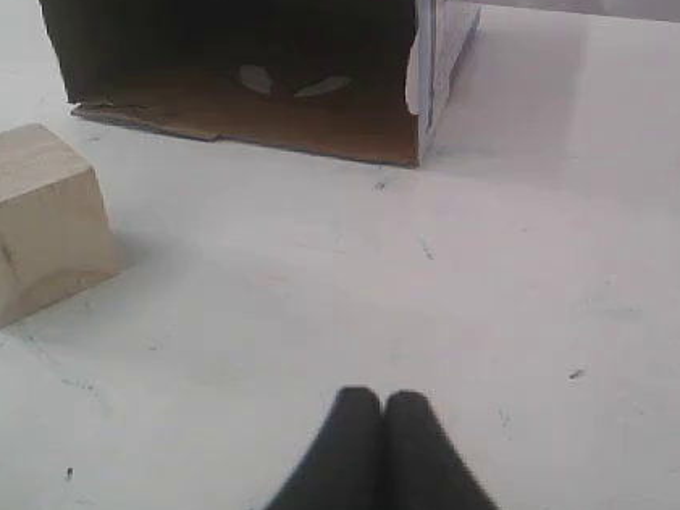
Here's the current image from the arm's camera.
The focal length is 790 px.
<question>I want to know how far the light wooden cube at (13, 199) is from the camera. Use cm.</question>
<answer>34.1 cm</answer>
<question>Tell me if the light wooden cube at (13, 199) is further right than the fingers.</question>
<answer>No</answer>
